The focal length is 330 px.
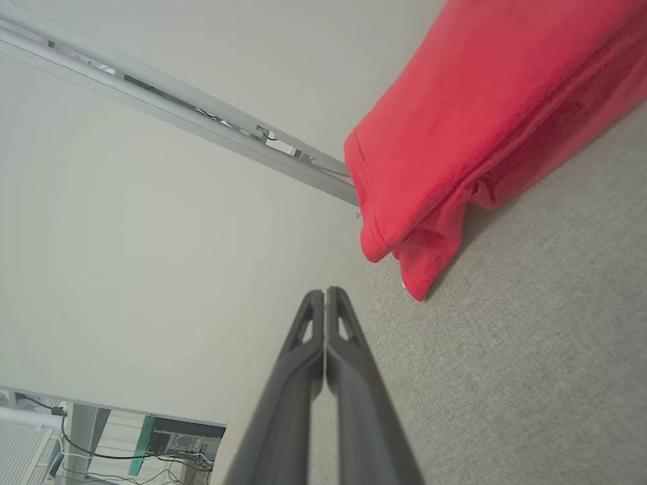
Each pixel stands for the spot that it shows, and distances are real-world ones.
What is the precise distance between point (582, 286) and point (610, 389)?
0.134 feet

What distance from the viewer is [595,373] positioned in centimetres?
12.5

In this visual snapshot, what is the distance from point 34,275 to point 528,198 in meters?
0.895

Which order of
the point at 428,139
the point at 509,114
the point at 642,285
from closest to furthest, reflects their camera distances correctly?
the point at 642,285 → the point at 509,114 → the point at 428,139

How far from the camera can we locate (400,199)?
20.2cm

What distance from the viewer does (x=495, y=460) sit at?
0.492ft

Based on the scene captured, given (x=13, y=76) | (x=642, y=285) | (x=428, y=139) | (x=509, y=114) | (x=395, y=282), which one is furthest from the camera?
(x=13, y=76)

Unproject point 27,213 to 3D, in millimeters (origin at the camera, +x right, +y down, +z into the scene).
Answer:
(-568, -56, 619)

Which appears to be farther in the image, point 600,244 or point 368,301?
point 368,301

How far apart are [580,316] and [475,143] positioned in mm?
92

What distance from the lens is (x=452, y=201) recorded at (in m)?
0.185

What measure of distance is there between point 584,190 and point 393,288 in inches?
5.73

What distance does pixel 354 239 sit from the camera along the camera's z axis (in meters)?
0.396

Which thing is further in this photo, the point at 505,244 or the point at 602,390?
the point at 505,244

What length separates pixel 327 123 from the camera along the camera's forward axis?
62.3 cm

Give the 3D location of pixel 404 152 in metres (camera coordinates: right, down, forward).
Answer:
(0.053, -0.059, 0.217)

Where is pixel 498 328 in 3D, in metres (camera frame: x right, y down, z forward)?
(0.090, 0.044, 0.170)

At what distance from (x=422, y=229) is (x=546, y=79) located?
3.86 inches

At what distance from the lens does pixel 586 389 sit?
12.6 centimetres

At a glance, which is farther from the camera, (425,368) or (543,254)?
(425,368)

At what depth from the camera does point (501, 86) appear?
162 mm

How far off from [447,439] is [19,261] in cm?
85.9

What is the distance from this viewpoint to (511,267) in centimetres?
17.4
